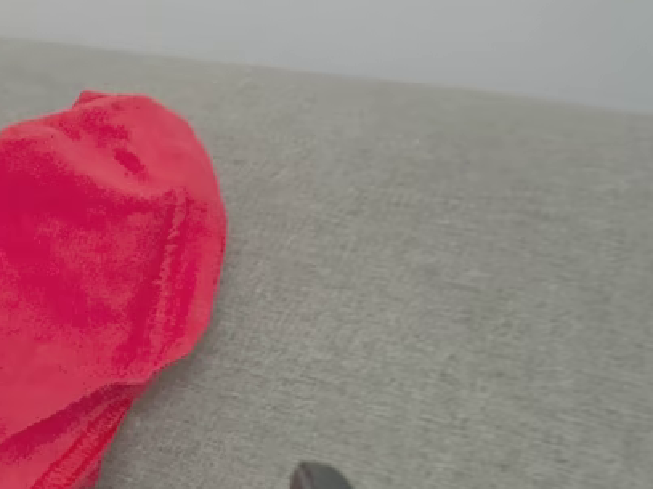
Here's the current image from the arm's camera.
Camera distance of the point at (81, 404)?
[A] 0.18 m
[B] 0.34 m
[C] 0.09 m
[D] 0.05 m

A

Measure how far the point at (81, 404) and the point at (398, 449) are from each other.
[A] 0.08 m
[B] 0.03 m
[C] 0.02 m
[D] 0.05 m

A

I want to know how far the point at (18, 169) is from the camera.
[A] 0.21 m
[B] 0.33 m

A

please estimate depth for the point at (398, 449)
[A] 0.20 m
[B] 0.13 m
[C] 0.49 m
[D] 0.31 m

A

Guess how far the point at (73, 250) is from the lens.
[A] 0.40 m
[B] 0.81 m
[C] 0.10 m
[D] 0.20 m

D

